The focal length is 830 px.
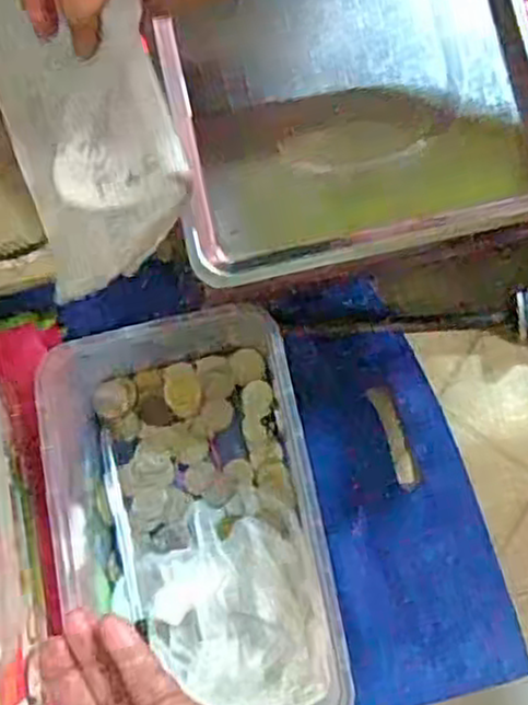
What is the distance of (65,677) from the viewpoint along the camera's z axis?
41.0 centimetres

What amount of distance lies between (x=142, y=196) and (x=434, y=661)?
0.355 meters

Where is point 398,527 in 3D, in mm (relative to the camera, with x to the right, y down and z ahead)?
(94, 120, 579)

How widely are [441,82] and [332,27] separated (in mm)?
78

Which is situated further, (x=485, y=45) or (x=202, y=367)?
(x=202, y=367)

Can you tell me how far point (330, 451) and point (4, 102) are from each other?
315mm

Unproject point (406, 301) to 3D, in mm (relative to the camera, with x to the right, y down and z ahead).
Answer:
(103, -37, 587)

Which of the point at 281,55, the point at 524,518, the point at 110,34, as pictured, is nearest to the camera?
the point at 110,34

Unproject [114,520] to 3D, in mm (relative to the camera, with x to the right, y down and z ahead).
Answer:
(-99, 112, 579)

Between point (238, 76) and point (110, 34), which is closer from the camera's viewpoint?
point (110, 34)

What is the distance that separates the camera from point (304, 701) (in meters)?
0.512

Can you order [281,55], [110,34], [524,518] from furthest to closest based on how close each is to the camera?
[524,518] → [281,55] → [110,34]

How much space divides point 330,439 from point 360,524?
0.201 feet

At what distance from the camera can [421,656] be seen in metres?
0.551

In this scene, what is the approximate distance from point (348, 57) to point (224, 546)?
0.329 meters

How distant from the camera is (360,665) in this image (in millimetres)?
547

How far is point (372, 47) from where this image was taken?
1.693 ft

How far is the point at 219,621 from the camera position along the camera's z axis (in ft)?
1.788

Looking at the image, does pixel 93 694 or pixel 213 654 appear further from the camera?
pixel 213 654

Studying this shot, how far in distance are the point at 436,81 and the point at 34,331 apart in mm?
321

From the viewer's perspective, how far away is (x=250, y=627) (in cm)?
54.0

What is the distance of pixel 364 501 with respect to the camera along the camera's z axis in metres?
0.582

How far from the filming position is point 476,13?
0.511m
